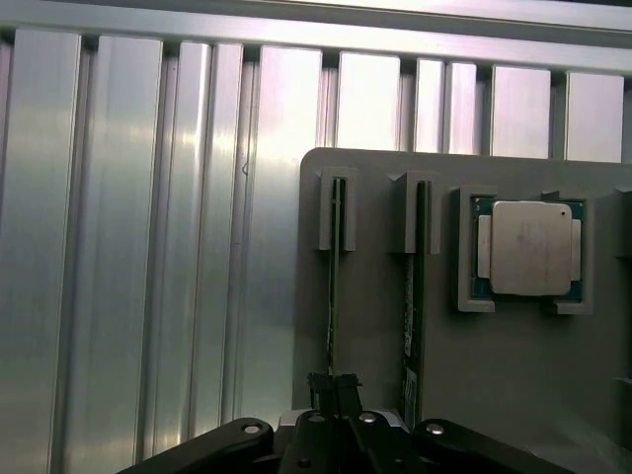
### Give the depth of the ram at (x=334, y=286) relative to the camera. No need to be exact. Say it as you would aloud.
Seventeen centimetres.

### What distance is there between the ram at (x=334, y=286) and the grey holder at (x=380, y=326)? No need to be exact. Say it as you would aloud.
Three centimetres.

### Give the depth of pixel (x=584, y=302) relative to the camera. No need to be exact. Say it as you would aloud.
Eighteen centimetres.

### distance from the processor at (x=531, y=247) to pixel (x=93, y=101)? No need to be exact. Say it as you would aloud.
Twenty-two centimetres.

